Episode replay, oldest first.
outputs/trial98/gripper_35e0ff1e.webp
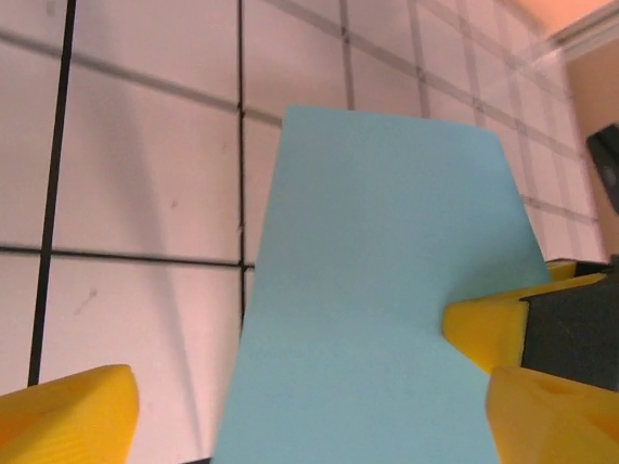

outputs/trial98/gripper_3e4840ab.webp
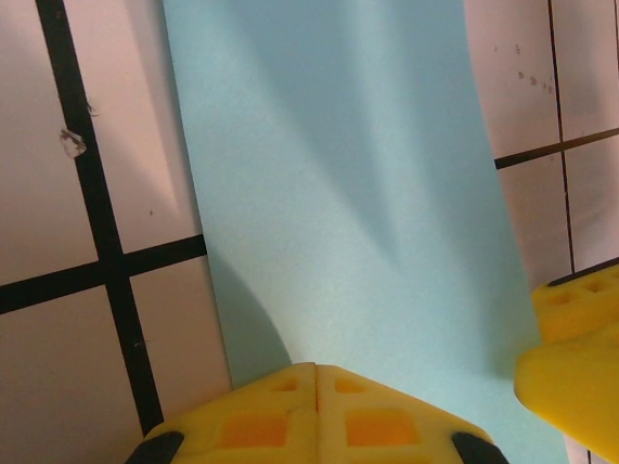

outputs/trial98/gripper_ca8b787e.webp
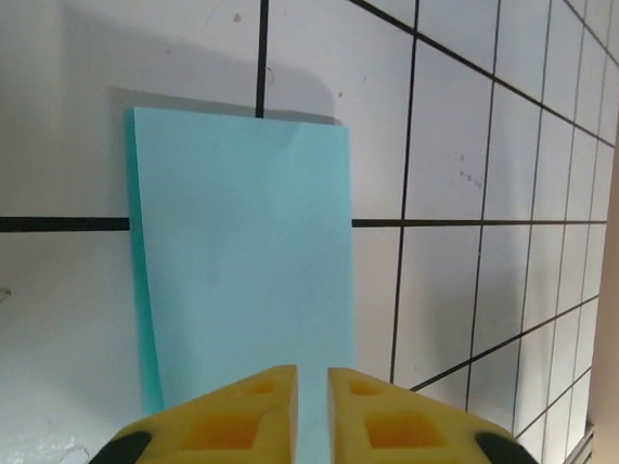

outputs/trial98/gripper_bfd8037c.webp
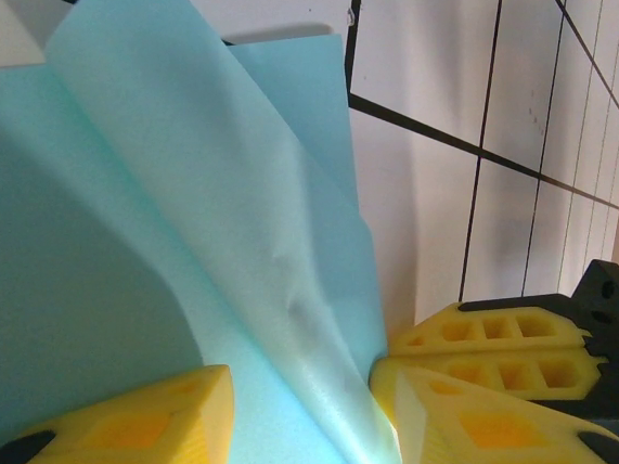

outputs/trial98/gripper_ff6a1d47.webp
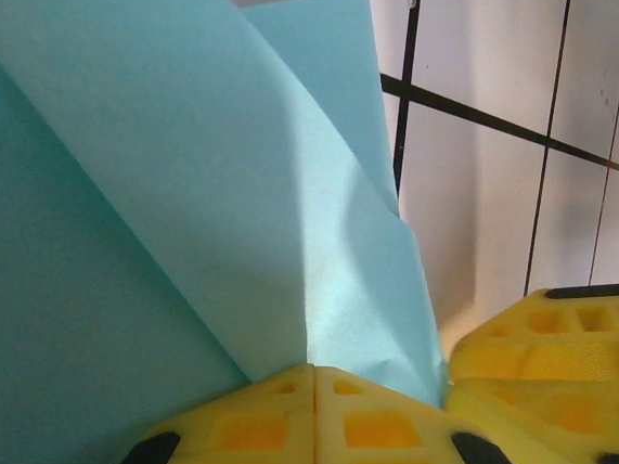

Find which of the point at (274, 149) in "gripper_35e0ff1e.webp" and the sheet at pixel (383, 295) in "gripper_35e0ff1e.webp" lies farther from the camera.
point at (274, 149) in "gripper_35e0ff1e.webp"

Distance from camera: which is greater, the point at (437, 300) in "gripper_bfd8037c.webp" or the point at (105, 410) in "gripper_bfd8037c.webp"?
point at (437, 300) in "gripper_bfd8037c.webp"

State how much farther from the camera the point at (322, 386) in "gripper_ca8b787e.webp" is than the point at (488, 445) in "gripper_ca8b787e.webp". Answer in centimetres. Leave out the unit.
13.7

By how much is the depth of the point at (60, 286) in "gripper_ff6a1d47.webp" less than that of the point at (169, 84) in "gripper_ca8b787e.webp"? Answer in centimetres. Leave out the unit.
7.5

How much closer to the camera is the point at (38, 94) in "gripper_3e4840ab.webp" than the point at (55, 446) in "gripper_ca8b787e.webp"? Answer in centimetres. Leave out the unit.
5.7

